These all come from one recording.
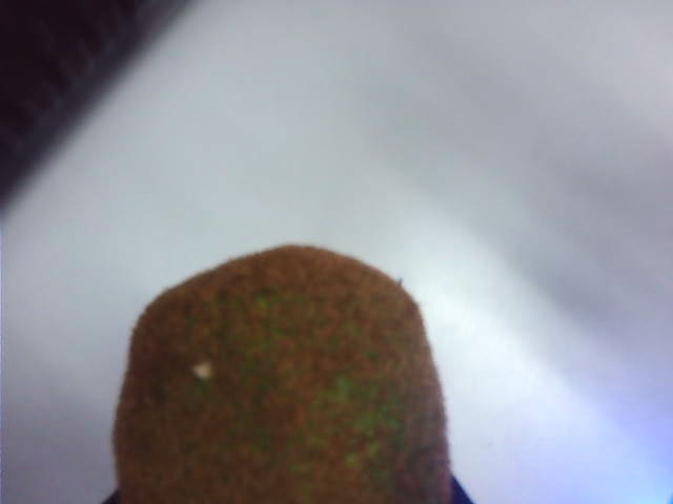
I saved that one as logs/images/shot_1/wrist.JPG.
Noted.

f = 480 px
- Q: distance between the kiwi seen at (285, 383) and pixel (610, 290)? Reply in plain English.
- The distance is about 237 mm.
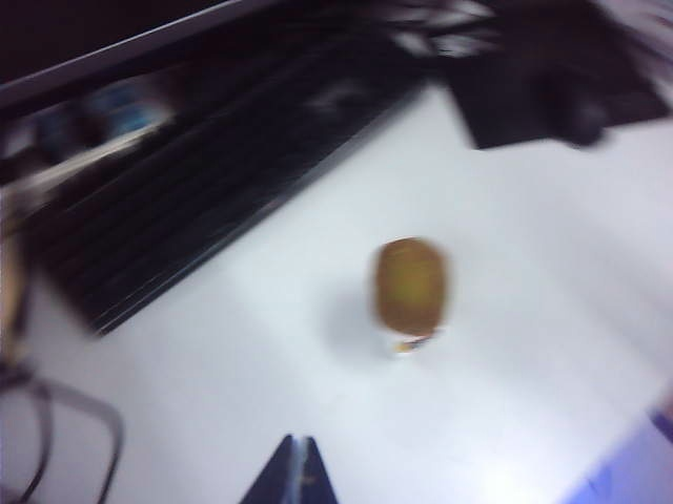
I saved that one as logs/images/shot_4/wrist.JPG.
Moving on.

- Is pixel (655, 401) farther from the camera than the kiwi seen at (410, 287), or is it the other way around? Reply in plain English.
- The more distant is pixel (655, 401).
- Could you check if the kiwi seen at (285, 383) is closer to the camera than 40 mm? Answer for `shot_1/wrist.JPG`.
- Nope
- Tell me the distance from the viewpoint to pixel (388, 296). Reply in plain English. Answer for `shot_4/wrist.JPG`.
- Somewhere near 318 mm.
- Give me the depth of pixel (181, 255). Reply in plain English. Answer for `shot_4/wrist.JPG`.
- About 410 mm from the camera.
